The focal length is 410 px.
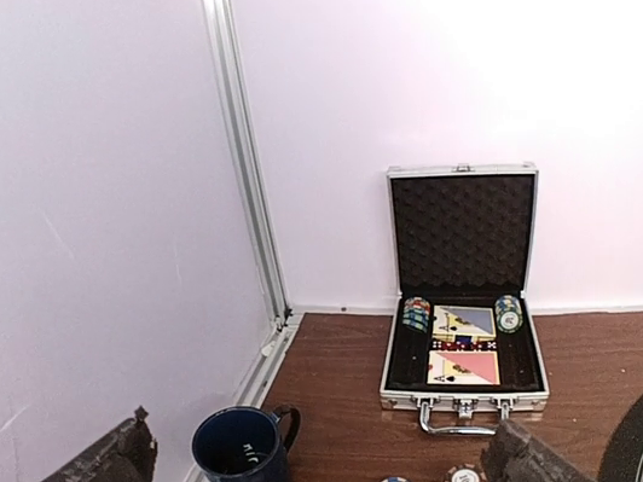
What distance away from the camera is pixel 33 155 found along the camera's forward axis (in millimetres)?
265

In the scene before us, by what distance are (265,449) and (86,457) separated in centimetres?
37.9

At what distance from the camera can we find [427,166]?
0.558 meters

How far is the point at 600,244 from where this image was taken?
53.0 cm

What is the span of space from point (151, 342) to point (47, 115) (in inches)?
10.07

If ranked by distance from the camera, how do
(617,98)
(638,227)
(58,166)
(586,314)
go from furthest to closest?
(586,314), (638,227), (617,98), (58,166)

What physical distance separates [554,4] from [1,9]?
603 millimetres

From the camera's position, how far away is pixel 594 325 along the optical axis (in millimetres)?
527

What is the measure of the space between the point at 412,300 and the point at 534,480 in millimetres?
550

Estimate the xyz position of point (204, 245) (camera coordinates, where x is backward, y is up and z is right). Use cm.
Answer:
(-51.6, -0.6, -15.2)

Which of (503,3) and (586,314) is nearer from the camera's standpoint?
(503,3)

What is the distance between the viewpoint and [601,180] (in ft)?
1.615

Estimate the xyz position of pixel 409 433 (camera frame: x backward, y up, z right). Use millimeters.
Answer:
(-433, -225, 103)

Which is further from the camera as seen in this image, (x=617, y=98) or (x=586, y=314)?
(x=586, y=314)

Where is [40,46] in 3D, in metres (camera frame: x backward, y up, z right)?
(-0.257, 0.162, -0.234)

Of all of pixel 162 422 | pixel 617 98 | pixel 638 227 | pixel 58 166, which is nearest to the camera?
pixel 58 166

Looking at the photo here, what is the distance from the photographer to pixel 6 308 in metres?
0.241

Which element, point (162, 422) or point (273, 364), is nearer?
point (162, 422)

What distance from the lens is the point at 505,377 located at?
456 millimetres

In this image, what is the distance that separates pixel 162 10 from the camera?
16.04 inches

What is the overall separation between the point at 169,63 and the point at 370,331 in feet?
1.561

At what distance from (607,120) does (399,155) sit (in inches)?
12.26

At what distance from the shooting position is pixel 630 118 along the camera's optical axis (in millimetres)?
443
